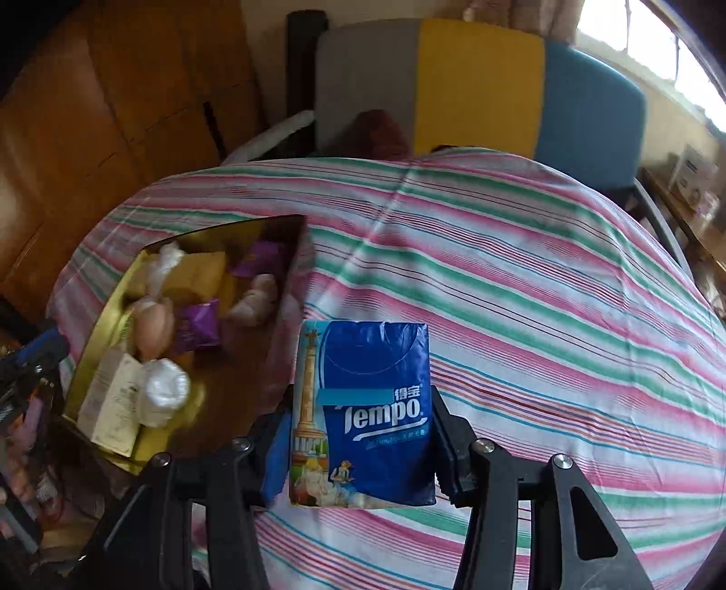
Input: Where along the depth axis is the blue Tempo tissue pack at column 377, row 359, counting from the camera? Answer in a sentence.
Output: The estimated depth of the blue Tempo tissue pack at column 377, row 359 from the camera is 101 mm.
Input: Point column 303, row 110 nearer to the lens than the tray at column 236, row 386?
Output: No
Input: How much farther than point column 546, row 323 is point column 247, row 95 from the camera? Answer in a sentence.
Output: Point column 247, row 95 sits deeper in the scene than point column 546, row 323, by 720 mm.
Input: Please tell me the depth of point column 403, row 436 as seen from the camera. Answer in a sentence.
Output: By my estimate, point column 403, row 436 is 91 mm from the camera.
